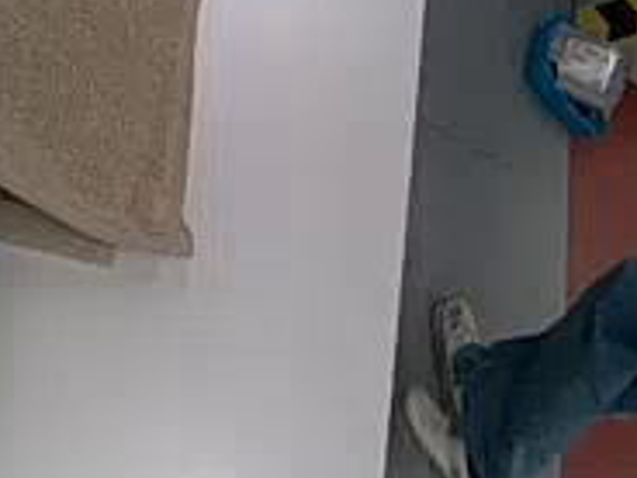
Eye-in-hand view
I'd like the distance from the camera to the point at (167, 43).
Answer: roughly 343mm
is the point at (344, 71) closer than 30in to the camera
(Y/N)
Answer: Y
